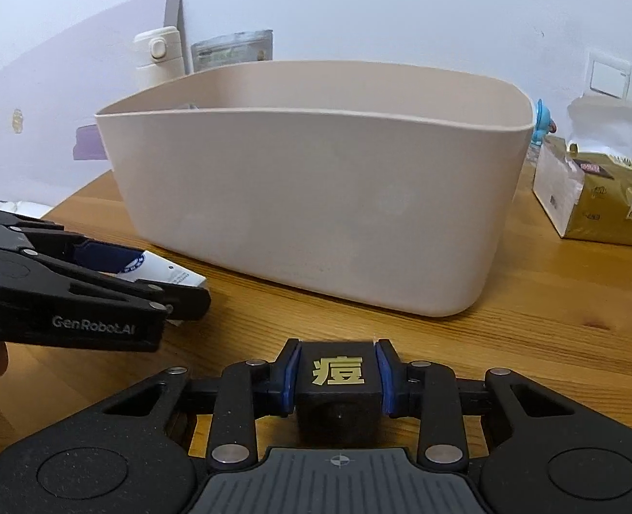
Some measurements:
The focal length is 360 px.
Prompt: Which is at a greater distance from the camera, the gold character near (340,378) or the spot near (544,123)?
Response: The spot near (544,123).

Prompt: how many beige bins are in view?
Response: There is one beige bin.

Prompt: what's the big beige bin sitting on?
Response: The beige bin is sitting on a wooden table.

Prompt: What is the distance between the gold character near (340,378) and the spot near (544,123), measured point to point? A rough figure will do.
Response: I get 531mm.

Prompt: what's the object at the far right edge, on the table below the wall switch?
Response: a gold tissue pack

